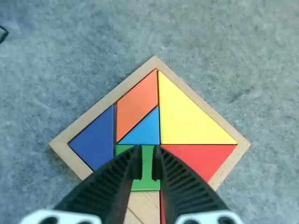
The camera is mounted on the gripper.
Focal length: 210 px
(1) Estimate the true distance between the tray at pixel column 83, row 121 and the dark blue triangle at pixel column 95, row 143.
Solution: 2 cm
(2) From the yellow triangle at pixel column 185, row 116, how far is the red triangle at pixel column 204, row 158?
Solution: 4 cm
(3) Give me the range from the camera to the green square at pixel column 146, row 163.
Solution: 17 cm
(4) If you stretched a string from the orange parallelogram at pixel column 138, row 100 straight to the green square at pixel column 146, row 163, how long would it be?
Solution: 5 cm
